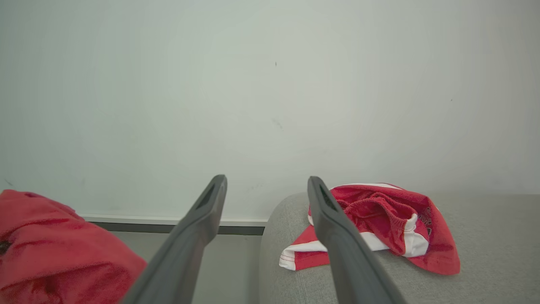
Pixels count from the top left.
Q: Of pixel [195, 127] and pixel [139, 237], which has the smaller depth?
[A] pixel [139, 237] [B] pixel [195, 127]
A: B
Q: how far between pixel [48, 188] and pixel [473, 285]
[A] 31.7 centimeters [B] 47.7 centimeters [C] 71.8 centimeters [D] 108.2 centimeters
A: D
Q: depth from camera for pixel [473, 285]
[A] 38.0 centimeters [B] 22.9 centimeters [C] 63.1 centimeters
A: B
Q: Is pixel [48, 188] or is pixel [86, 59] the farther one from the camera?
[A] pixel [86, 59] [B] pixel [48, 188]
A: B
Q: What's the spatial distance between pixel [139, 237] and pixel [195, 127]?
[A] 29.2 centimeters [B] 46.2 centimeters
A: B
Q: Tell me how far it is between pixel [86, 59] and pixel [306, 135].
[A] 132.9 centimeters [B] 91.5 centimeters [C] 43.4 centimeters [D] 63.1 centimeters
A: D
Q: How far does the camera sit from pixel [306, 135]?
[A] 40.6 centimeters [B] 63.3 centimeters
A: B
